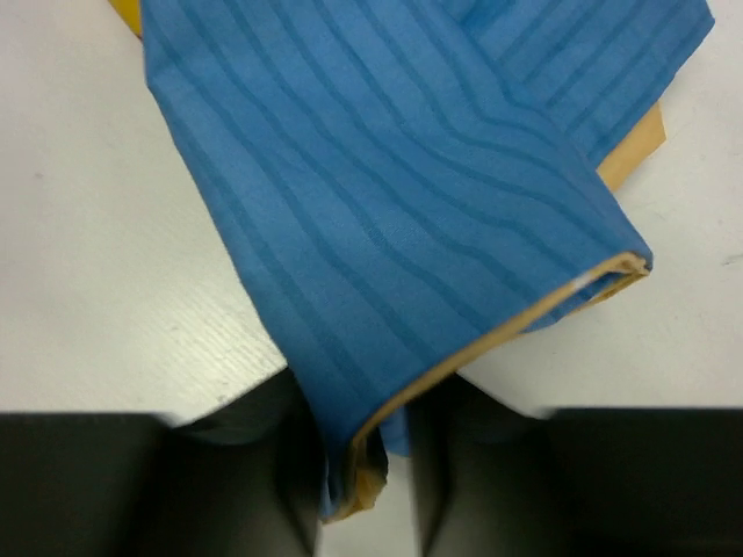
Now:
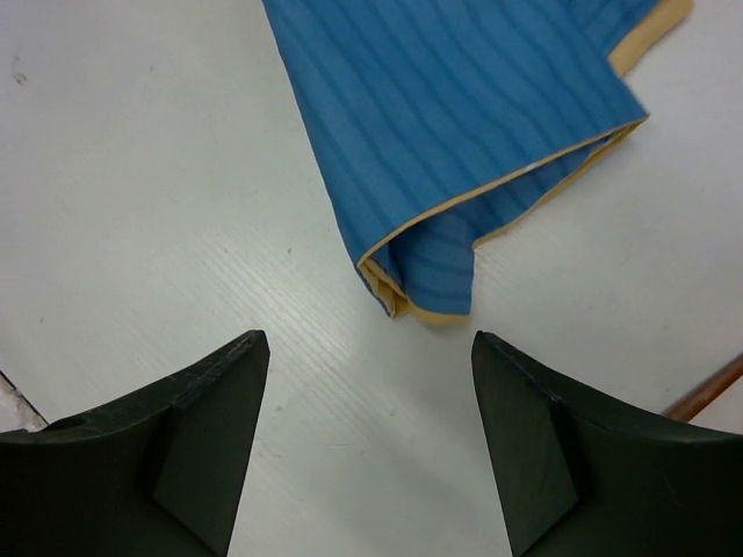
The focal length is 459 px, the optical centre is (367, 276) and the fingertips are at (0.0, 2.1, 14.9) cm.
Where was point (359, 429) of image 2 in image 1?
out of view
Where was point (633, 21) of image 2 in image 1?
[608, 147]
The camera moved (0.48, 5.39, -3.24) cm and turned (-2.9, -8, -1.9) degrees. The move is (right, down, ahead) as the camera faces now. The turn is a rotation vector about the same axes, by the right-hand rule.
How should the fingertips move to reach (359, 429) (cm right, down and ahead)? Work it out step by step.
Match in image 1: out of view, so can't triangulate
Estimated depth ~ 23.2 cm
Right of the camera = (x - centre x) * depth / focal length = (359 - 367) * 23.2 / 459 = -0.4 cm
Down from the camera = (y - centre y) * depth / focal length = (429 - 276) * 23.2 / 459 = 7.7 cm
From the fingertips = (right, down, depth) - fingertips = (-0.4, 7.7, 23.2) - (0.0, 2.1, 14.9) = (-0.4, 5.6, 8.3) cm
Between the fingers? no
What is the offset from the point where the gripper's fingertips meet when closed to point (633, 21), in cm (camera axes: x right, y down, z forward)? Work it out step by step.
Match in image 1: (608, 147)
Lens distortion: small
With the camera's turn undone = (608, 147) rotated by (2.9, 8, 1.9) degrees = (707, 118)
Disparity in y = 118 - 21 = 97 px
Pixels from centre = 118 - 276 = -158 px
Depth = (focal length * move down - pixels from centre * move ahead) / disparity = (459 * 5.39 - (-158) * (-3.24)) / 97 = (2474.01 - 511.92) / 97 = 1962.09 / 97 = 20.2 cm
Right of the camera ~ 11.9 cm
Down from the camera ~ -11.4 cm
From the fingertips = (right, down, depth) - fingertips = (11.9, -11.4, 20.2) - (0.0, 2.1, 14.9) = (11.9, -13.5, 5.3) cm
Between the fingers? no
